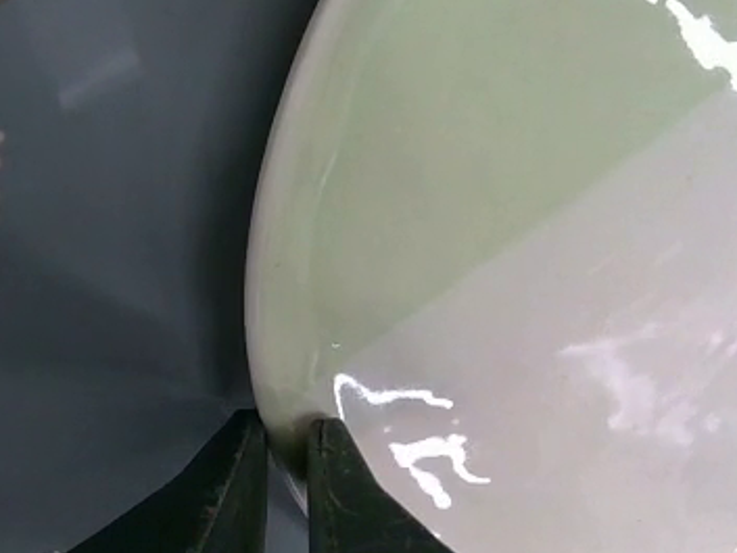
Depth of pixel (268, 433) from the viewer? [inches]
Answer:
5.8 inches
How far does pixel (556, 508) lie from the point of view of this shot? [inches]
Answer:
7.5 inches
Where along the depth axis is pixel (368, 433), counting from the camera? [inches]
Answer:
6.3 inches
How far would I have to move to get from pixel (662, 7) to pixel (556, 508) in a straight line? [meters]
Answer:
0.111 meters
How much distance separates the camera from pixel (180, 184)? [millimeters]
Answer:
126 millimeters
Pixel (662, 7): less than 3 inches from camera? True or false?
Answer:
false
